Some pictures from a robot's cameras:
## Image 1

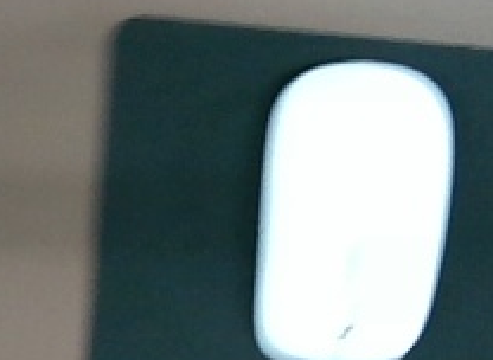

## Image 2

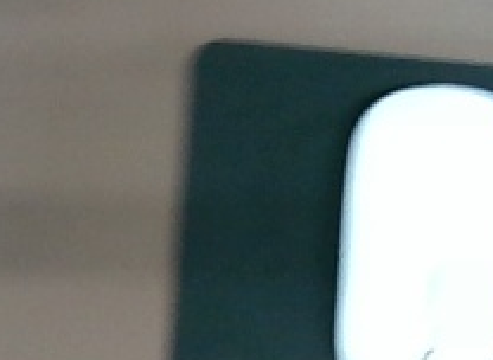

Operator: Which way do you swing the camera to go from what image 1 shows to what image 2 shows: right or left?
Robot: left
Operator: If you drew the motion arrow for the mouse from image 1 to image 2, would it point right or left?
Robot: right
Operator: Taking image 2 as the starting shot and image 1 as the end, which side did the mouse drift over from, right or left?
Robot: right
